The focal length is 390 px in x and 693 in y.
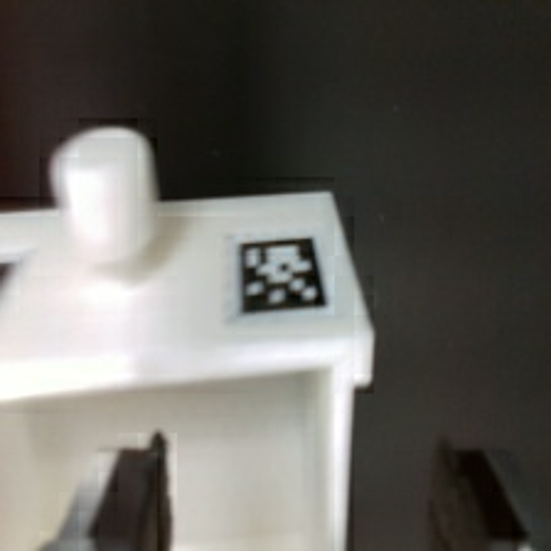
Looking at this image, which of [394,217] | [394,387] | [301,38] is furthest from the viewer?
[394,387]

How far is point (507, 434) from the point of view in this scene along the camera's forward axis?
0.210 m

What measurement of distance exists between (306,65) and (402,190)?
0.168 ft

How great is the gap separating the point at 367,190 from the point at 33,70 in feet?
0.422

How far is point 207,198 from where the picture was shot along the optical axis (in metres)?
0.158

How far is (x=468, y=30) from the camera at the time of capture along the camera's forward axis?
0.145 m

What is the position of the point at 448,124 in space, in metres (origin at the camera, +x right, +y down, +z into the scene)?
(0.068, -0.033, 0.156)

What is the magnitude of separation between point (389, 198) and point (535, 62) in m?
0.061

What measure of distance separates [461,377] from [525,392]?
0.037 meters

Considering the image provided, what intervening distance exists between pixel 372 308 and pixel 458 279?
0.130ft

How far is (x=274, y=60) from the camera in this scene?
0.143 metres

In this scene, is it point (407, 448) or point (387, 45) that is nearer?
point (387, 45)

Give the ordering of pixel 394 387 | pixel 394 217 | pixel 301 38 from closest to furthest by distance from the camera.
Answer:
1. pixel 301 38
2. pixel 394 217
3. pixel 394 387

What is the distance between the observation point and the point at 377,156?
158 millimetres

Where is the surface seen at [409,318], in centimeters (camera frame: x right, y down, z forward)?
(6.1, 1.3, 18.3)

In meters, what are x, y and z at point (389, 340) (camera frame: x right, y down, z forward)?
(0.053, 0.019, 0.187)

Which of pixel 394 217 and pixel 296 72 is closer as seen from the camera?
pixel 296 72

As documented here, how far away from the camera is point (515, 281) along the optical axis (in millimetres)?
181

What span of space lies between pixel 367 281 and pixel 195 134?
0.273 feet

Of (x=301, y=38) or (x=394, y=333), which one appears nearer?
(x=301, y=38)

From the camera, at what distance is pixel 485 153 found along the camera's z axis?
16.0 centimetres

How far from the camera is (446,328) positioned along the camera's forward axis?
18.7cm

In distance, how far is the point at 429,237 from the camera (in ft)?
0.560
